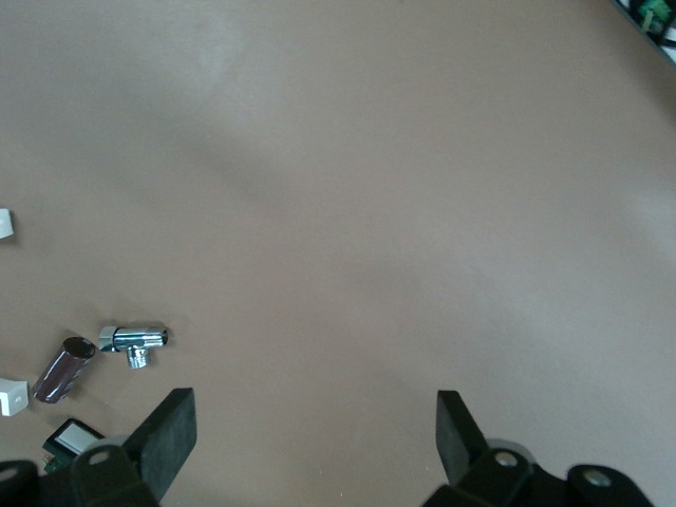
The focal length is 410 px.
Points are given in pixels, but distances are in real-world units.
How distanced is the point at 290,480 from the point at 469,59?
0.448 meters

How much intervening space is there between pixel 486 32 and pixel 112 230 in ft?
1.247

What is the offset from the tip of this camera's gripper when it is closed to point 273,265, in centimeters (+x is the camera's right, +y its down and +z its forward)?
(-5.4, -5.5, 22.4)

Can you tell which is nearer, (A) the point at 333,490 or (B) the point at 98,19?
(B) the point at 98,19

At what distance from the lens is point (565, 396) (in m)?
0.414

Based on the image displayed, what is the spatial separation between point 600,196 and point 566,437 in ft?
0.816

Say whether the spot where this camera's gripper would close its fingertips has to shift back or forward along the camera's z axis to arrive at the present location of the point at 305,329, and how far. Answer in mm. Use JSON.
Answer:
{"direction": "forward", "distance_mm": 236}

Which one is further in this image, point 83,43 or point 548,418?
point 548,418

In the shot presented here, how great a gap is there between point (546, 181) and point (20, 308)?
0.517 m

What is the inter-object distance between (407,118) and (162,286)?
277 millimetres

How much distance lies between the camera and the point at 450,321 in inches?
15.69

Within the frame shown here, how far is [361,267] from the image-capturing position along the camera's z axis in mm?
388

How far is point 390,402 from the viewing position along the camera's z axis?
416 millimetres

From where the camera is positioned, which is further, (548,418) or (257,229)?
(548,418)

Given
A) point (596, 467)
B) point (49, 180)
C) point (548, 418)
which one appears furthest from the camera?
point (548, 418)

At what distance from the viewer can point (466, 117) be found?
14.25 inches

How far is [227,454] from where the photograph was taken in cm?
42.8

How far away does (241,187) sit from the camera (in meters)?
0.374

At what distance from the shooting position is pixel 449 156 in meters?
0.369

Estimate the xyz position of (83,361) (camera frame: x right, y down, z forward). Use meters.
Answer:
(-0.245, 0.099, 0.386)

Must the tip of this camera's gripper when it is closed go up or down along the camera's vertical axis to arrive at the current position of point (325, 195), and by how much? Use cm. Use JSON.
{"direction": "up", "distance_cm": 11.9}

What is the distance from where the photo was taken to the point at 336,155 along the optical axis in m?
0.369

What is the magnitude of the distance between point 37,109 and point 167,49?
5.11 inches

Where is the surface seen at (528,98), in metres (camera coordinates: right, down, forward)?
(0.165, -0.140, 0.358)

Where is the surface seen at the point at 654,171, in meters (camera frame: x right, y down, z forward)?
(0.286, -0.079, 0.370)

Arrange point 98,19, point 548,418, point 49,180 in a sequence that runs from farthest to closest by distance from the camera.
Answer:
point 548,418
point 49,180
point 98,19

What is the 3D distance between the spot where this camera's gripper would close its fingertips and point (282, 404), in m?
0.271
